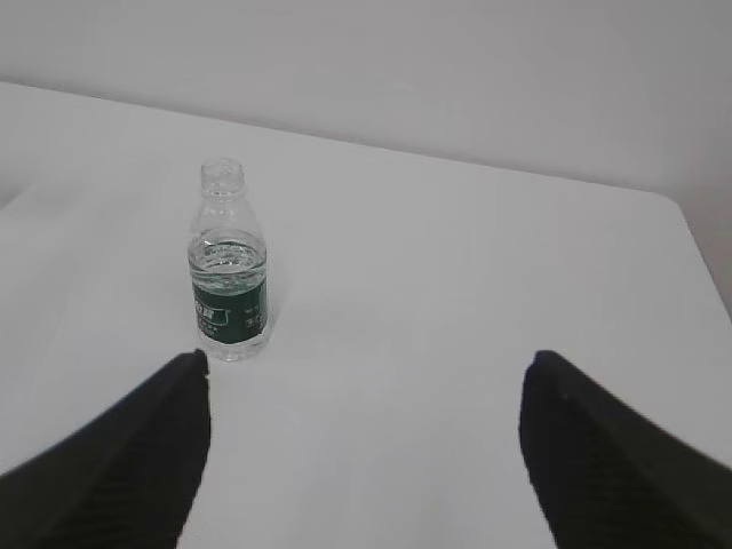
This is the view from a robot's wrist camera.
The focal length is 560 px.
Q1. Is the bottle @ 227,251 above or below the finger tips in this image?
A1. Above

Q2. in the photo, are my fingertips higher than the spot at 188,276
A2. No

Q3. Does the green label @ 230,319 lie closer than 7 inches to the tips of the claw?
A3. No

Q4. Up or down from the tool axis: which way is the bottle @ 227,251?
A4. Down

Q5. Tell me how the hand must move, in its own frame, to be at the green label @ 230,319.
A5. Left: 3.9 inches; down: 6.2 inches; forward: 11.2 inches

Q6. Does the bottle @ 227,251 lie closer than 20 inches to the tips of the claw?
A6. Yes

